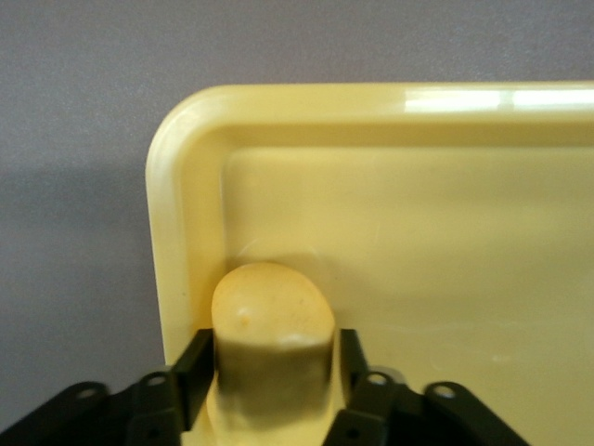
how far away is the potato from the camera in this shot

15.2 centimeters.

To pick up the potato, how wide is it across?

5.2 centimeters.

